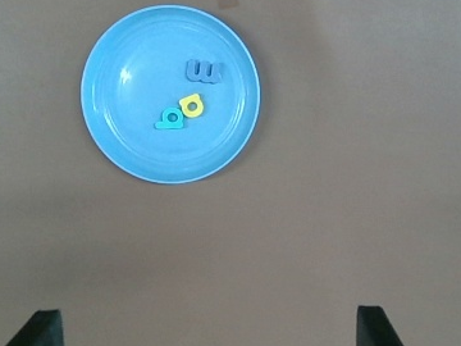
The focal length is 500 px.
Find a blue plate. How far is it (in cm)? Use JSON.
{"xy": [124, 144], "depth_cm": 57.0}
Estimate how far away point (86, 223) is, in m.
0.587
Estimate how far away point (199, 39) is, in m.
0.562
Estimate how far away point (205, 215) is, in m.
0.588
